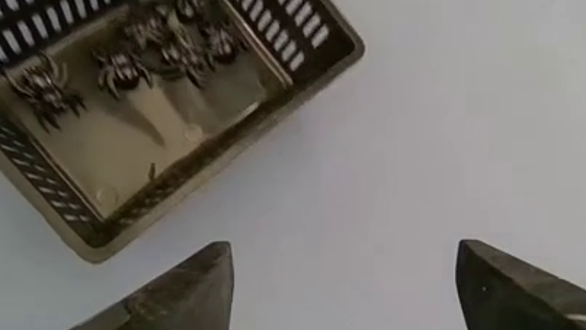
teleop check: sideways distance from claw to the dark spider at [38, 85] in centimetres? Tell me briefly.
That's 13.2 centimetres to the left.

in my own camera frame should I move up or down so I'm pointing straight at the dark spider at [38, 85]
Tell me briefly.
Move up in the image.

Along the tool's pointing axis, how far past the tip is the dark spider at [38, 85] in centimetres? Tell me briefly.
Something like 12.6 centimetres.

